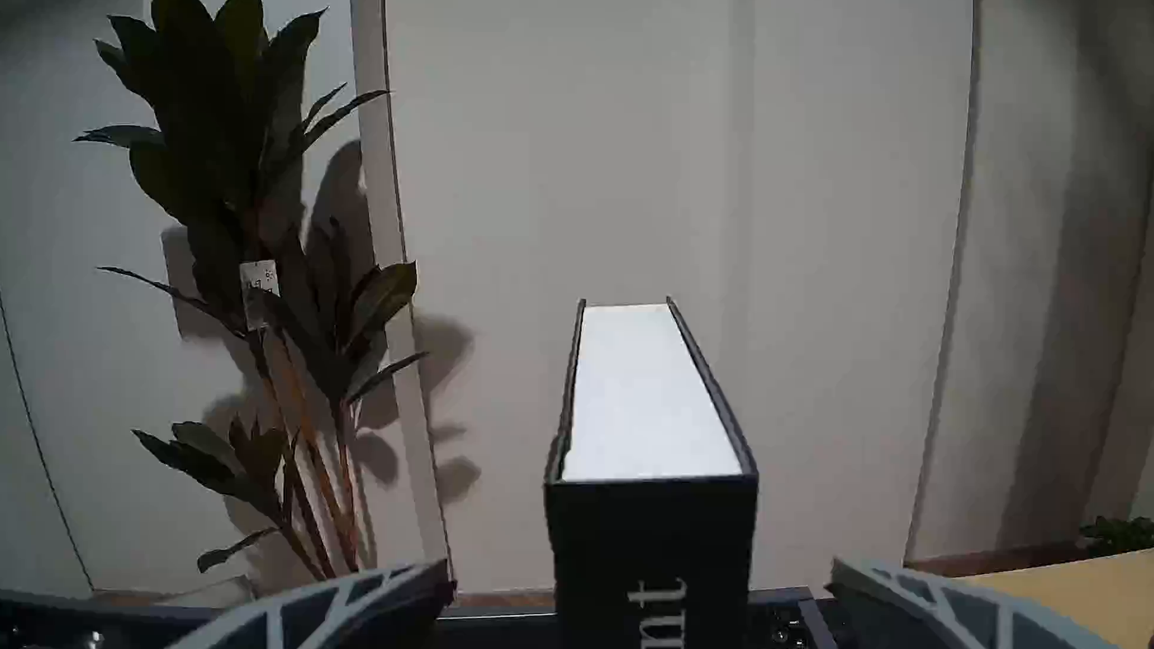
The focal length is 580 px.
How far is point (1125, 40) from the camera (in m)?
1.311
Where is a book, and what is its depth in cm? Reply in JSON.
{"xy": [648, 470], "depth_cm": 10.6}
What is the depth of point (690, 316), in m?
1.480
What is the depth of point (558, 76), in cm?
126.1
